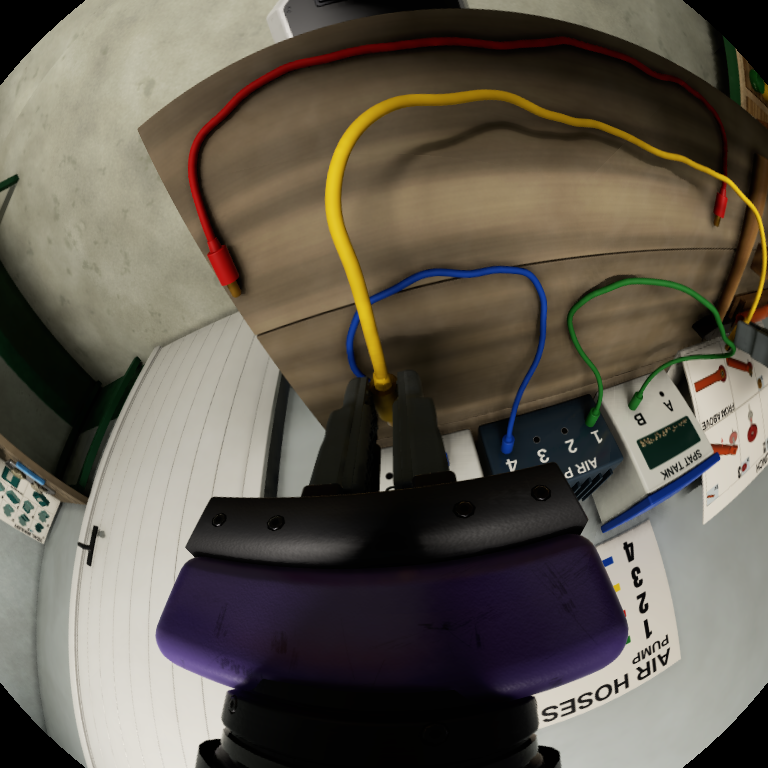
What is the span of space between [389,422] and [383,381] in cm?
4.0

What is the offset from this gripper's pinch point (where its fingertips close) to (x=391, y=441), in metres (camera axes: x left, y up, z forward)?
(-0.008, -0.069, 0.227)

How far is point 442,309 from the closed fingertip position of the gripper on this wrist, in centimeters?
11.4

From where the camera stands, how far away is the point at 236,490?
0.56m

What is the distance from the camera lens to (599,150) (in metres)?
0.12

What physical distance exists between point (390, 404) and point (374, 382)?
0.01 m

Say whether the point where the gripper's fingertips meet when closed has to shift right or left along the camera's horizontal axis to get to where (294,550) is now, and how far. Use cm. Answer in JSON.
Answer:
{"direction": "left", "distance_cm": 2.1}

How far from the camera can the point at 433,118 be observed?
0.12m

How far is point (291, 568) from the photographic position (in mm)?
51

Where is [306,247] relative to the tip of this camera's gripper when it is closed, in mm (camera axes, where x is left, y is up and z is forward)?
(55, 101, 28)

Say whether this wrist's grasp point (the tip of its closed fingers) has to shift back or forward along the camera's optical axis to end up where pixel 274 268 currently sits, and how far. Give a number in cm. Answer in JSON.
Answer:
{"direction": "forward", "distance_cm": 3.6}

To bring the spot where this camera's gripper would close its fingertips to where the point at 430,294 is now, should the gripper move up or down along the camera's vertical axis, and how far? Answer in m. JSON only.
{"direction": "up", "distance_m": 0.077}

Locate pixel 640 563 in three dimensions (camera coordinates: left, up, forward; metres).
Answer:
(-0.435, -0.304, 0.292)

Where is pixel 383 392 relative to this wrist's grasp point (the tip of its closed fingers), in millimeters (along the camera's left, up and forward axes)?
(2, 3, -12)

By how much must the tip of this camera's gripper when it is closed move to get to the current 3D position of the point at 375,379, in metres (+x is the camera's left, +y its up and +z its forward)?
(0.006, 0.009, -0.015)

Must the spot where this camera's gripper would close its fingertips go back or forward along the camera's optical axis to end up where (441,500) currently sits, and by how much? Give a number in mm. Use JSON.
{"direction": "back", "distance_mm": 93}

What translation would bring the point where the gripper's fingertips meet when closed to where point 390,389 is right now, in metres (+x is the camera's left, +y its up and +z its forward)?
(-0.002, 0.004, -0.011)

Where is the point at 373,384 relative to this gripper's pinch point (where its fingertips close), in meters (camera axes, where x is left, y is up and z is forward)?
(0.007, 0.007, -0.008)

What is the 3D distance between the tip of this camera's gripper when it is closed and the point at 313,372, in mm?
139
